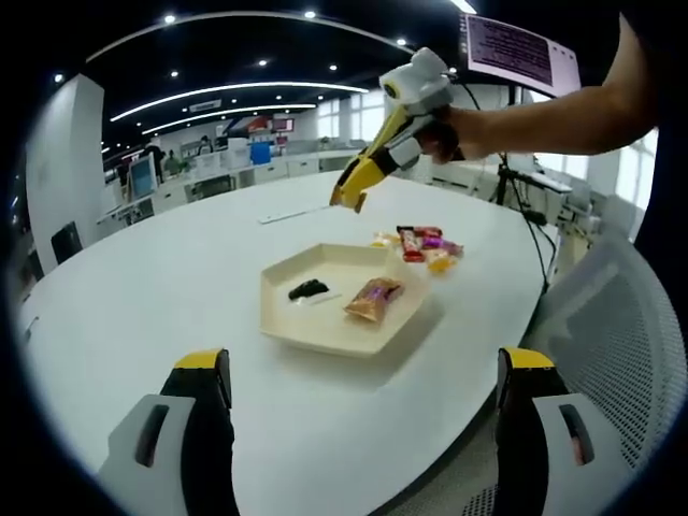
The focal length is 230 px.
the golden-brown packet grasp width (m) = 0.037
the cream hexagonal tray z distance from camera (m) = 0.244
